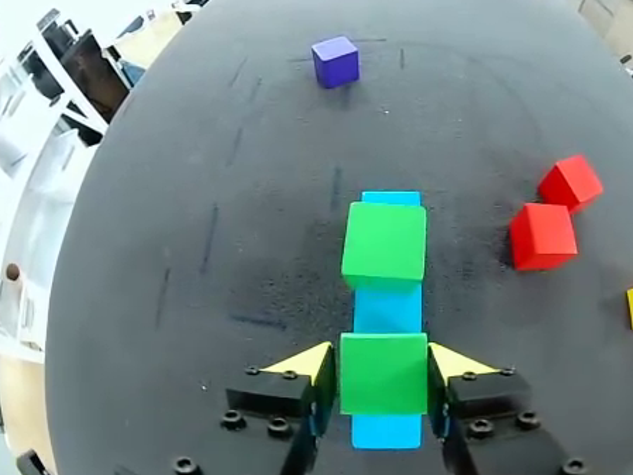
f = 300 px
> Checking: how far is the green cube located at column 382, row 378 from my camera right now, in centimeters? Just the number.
9.1
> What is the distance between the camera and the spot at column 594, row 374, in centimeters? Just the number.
10.8
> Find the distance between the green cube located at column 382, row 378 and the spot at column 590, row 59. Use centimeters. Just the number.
43.6
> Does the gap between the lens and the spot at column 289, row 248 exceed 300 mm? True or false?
False.
